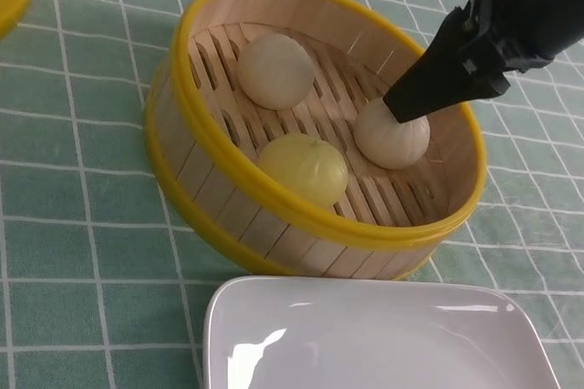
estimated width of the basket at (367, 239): 20.2 centimeters
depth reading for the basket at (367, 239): 43.5 centimeters
